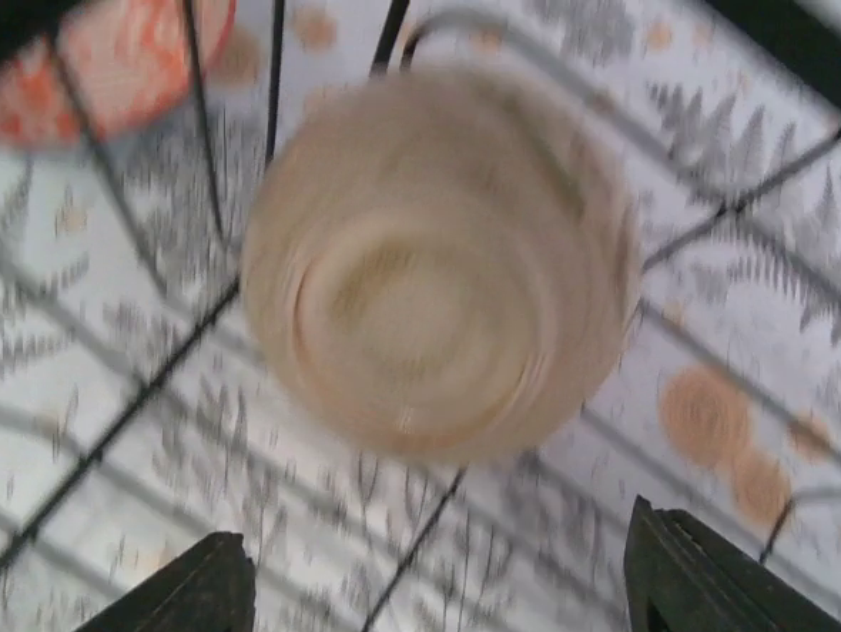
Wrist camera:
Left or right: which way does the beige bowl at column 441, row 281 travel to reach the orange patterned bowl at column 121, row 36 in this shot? left
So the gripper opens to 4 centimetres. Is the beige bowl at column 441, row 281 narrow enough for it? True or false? False
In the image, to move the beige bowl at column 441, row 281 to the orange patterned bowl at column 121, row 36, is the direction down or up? up
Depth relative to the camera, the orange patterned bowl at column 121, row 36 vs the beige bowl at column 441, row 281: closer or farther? farther
